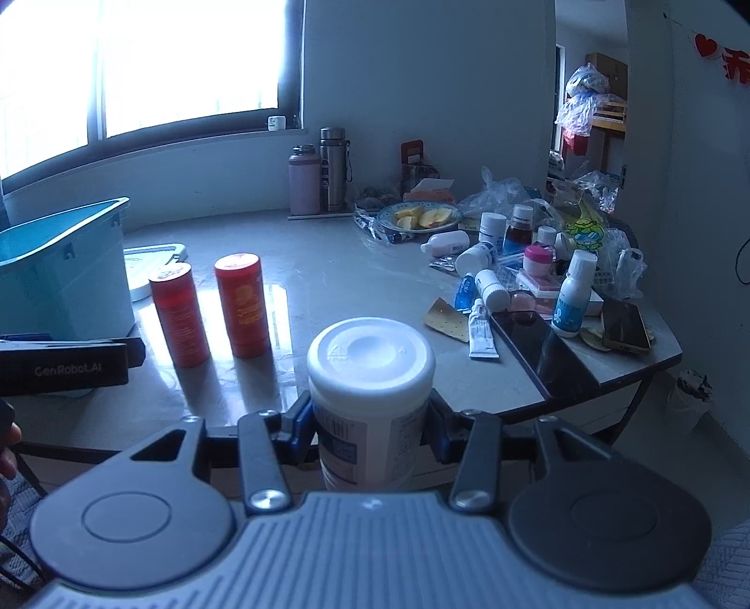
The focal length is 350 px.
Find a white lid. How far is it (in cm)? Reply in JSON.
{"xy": [368, 367], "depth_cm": 10.8}
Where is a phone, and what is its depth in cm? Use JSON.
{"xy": [621, 318], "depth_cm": 44.1}
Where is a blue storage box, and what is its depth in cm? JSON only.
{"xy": [79, 280], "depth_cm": 25.8}
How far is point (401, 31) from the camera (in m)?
0.75
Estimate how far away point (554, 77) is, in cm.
89.8
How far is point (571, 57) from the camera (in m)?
2.89
